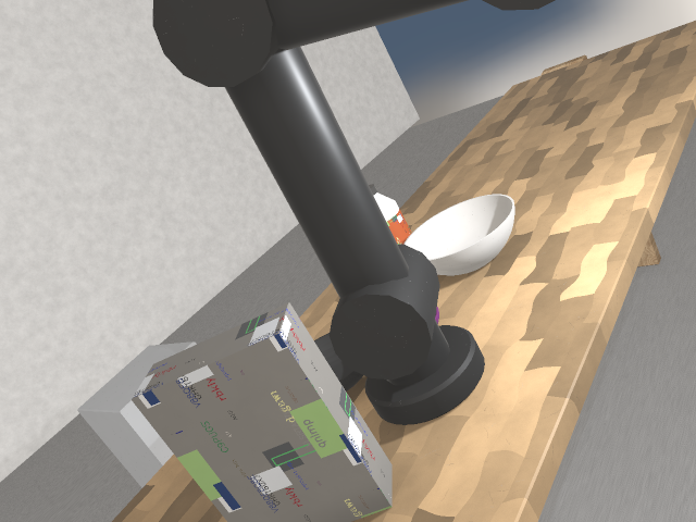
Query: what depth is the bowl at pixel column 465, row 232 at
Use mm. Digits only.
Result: 1050
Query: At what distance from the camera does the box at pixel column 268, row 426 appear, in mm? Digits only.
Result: 587
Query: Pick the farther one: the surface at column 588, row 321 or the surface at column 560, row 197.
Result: surface at column 560, row 197
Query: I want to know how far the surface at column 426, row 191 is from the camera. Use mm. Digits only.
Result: 1396
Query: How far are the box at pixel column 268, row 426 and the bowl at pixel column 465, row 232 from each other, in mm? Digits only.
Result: 571
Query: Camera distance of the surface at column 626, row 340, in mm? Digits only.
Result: 2000
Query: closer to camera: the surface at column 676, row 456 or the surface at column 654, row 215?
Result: surface at column 654, row 215
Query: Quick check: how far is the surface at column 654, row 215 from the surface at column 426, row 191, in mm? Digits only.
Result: 581
